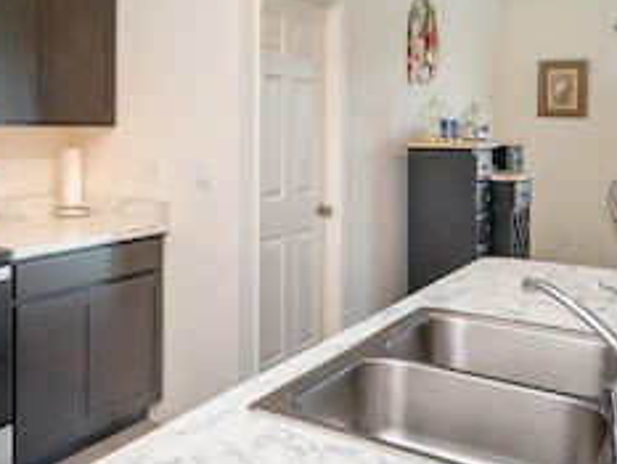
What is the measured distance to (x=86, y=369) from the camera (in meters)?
2.79

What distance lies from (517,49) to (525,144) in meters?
0.89

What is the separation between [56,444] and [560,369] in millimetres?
1818

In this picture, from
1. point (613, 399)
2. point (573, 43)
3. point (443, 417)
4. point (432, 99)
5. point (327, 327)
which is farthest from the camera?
point (573, 43)

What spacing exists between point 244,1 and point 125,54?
67cm

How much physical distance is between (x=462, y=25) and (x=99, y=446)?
447 centimetres

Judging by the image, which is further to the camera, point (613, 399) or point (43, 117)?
point (43, 117)

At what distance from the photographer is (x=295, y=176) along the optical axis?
3.63 metres

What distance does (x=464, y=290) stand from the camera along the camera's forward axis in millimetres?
2176

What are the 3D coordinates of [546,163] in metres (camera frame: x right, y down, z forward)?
(2.04, -0.69, 7.01)

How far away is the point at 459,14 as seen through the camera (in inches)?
231

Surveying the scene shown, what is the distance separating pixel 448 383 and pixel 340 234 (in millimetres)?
2398

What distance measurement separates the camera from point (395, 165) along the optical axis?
4.84 metres

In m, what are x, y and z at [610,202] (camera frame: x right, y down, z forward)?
(2.37, -0.32, 6.61)

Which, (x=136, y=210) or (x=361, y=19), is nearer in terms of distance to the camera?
(x=136, y=210)

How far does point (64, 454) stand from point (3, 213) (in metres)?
1.07

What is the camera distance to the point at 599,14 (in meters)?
6.65

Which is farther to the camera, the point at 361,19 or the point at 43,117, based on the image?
the point at 361,19

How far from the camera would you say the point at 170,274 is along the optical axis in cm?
319

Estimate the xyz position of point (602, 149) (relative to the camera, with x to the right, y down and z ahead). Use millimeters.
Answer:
(2417, -786, 6813)

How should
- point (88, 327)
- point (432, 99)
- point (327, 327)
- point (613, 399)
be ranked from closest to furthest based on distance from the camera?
point (613, 399) < point (88, 327) < point (327, 327) < point (432, 99)

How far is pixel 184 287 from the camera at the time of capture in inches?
125

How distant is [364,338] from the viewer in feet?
5.56
